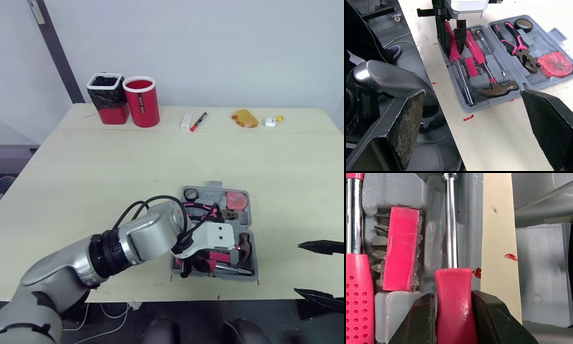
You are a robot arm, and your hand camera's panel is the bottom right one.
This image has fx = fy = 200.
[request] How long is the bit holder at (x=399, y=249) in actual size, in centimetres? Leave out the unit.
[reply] 4.5
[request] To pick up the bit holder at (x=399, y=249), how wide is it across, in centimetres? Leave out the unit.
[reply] 1.6
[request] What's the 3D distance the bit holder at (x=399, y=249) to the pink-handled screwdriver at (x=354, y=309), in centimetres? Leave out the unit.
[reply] 3.9
